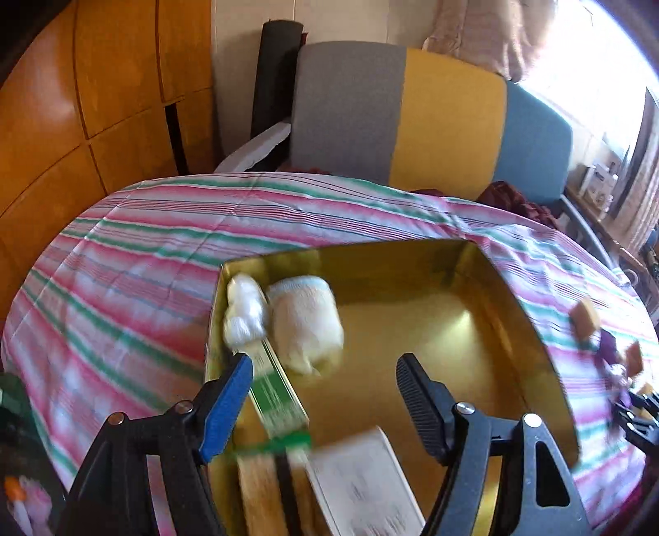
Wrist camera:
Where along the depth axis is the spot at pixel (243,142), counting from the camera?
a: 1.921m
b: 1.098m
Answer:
b
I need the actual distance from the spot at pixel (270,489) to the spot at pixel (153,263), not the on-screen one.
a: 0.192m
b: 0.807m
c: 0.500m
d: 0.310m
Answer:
d
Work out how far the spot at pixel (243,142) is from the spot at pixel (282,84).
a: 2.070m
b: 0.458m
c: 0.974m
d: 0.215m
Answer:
b
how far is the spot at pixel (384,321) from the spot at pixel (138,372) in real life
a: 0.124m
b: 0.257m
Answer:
b
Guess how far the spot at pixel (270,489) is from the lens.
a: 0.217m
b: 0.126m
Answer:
b
